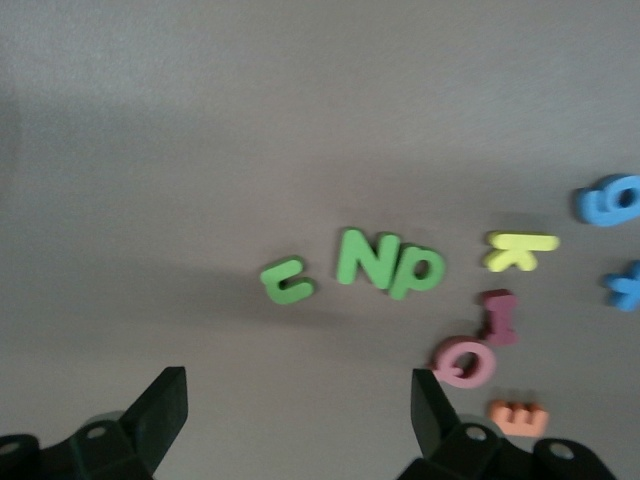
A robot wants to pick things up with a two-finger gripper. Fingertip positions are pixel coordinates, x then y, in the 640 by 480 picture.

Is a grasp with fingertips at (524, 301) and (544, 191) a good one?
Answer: No

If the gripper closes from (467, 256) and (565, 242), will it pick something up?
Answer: Yes

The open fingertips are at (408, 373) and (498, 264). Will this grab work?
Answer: No

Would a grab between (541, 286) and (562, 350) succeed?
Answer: No

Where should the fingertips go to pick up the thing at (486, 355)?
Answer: [[463, 290], [479, 388]]

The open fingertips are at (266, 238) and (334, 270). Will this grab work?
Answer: No

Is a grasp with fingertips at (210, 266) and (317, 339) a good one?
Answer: No

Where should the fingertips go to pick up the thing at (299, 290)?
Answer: [[253, 263], [319, 296]]

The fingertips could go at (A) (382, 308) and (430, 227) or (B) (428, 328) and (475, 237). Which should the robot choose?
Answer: A

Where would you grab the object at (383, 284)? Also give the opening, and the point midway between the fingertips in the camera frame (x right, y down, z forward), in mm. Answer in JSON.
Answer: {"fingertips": [[371, 306], [405, 215]], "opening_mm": 56, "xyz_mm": [36, 10, 217]}

